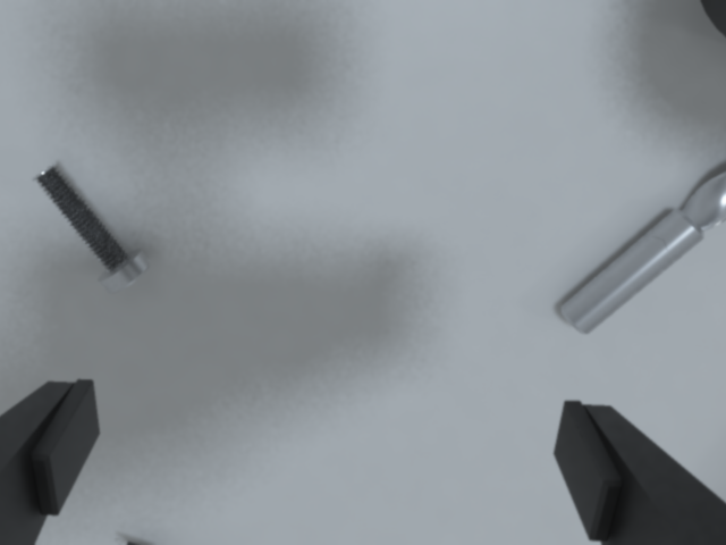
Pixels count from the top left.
Which has the lower depth value, the spot at (472, 357) or the spot at (135, 128)? The spot at (135, 128).
Give me the range from the camera to the spot at (395, 172). About 198 millimeters.
Estimate the camera's range to the bolt at (94, 234). About 193 millimeters.
Need to know the nearer one: the spot at (719, 51) or the spot at (479, 335). The spot at (719, 51).
In this picture, how far from the camera is the spot at (606, 195)? About 202 millimeters.
What's the camera depth reading for the spot at (523, 441)? About 239 millimeters.
